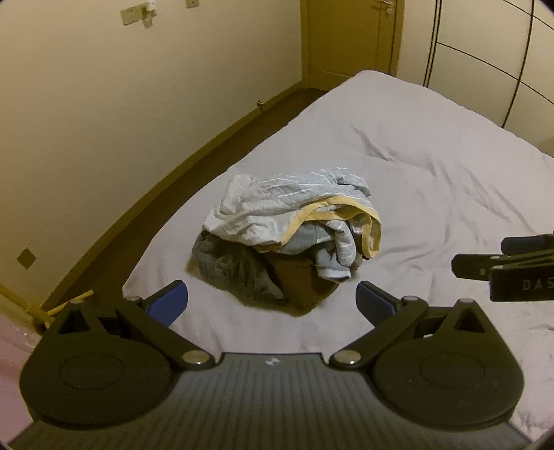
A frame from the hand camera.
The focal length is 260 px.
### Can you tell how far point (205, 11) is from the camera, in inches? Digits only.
43.2

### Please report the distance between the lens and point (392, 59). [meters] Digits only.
1.650

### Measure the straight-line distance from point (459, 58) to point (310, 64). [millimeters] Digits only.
1387

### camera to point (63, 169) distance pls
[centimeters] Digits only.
89.8

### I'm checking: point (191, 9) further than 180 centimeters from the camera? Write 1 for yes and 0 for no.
0

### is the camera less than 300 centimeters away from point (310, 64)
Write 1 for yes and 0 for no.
1

